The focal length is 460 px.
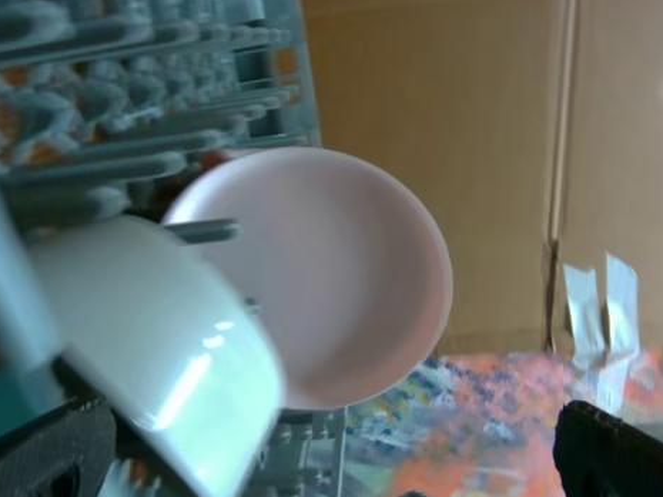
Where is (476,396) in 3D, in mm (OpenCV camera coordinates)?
(283, 288, 892)

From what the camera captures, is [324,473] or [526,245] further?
[526,245]

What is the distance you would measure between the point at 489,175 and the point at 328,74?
29.4 centimetres

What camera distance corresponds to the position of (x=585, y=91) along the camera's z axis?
66.7cm

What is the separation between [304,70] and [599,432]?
1.662ft

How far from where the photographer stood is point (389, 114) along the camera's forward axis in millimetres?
710

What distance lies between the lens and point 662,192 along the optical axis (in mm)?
709

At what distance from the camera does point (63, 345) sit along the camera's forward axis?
11.2cm

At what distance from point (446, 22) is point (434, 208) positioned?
10.84 inches

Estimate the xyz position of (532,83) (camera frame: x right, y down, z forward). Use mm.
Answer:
(293, -241, 670)

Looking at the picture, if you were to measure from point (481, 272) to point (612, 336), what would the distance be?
0.270 metres

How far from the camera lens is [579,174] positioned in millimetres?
712

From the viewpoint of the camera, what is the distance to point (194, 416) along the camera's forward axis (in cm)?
12.8

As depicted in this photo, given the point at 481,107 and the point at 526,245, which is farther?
the point at 526,245

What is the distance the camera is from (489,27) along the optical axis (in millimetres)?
649

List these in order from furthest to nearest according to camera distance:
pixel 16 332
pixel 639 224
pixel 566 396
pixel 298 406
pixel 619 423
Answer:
pixel 566 396
pixel 639 224
pixel 298 406
pixel 16 332
pixel 619 423

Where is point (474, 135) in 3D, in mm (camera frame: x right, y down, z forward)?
(218, -172, 707)

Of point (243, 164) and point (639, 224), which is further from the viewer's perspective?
point (639, 224)

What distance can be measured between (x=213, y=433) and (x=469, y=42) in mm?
672

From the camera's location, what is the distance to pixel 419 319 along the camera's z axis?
0.959 ft

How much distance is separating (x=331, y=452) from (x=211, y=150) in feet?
1.230

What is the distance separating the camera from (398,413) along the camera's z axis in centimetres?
92.7

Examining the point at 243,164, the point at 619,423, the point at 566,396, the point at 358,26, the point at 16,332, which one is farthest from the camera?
the point at 566,396
